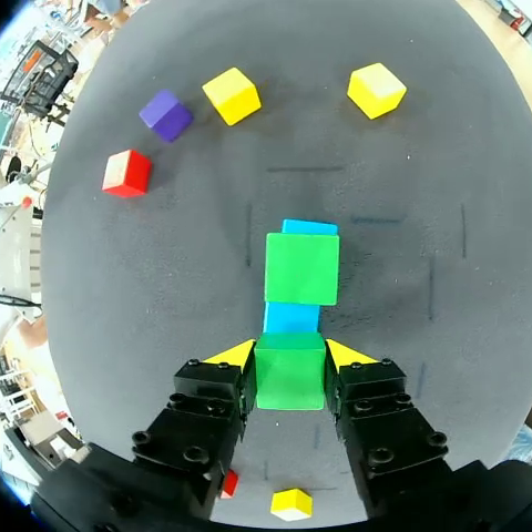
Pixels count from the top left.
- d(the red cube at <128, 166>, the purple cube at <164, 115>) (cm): 4.8
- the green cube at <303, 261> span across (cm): 3.0
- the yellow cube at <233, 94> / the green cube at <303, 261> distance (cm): 12.9
